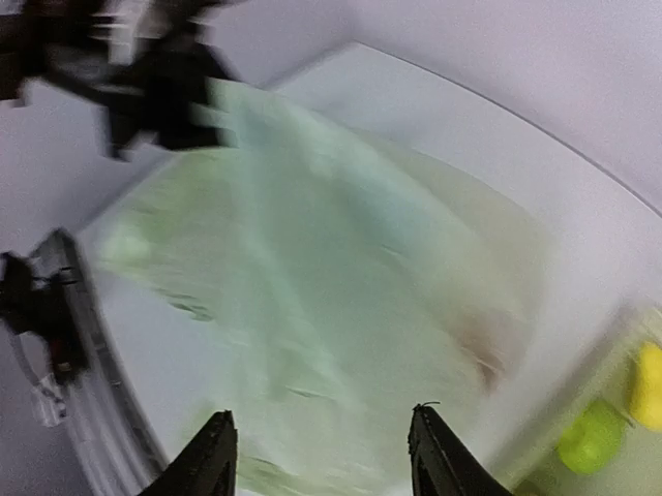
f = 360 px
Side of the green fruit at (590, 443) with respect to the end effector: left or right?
right

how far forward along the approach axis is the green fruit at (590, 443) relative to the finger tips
about 0.055 meters

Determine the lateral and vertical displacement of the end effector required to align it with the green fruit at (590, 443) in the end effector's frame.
0.233 meters to the right; 0.160 meters down

